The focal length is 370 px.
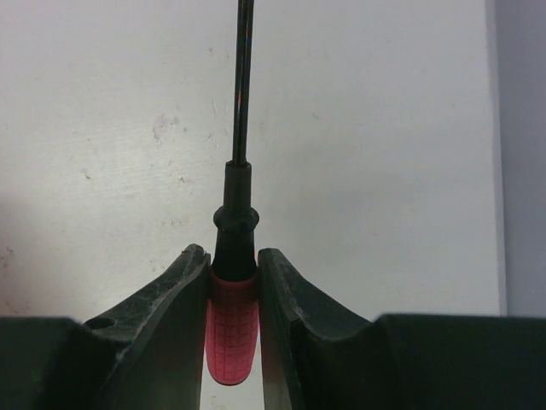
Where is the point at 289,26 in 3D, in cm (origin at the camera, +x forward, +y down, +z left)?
(35.7, -17.2, -1.5)

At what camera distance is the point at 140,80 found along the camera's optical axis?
34.5 cm

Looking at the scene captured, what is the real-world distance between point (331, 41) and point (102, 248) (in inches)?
11.98

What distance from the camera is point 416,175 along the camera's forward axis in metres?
0.389

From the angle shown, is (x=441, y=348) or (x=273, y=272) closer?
(x=441, y=348)

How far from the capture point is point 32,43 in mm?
329

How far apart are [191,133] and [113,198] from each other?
0.330ft

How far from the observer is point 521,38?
396mm

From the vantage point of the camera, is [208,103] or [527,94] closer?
[208,103]

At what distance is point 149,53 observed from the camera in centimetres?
34.3

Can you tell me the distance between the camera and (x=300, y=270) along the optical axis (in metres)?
0.386

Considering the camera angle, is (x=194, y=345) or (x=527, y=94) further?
(x=527, y=94)

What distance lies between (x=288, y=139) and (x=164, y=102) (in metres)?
0.127

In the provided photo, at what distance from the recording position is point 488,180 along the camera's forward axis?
0.399 m

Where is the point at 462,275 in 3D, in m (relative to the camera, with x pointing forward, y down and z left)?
(0.408, 0.074, -0.199)

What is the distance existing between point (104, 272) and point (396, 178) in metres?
0.312

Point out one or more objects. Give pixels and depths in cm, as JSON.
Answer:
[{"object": "screwdriver", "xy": [231, 328], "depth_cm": 14.1}]

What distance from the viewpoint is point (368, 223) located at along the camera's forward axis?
0.389 metres
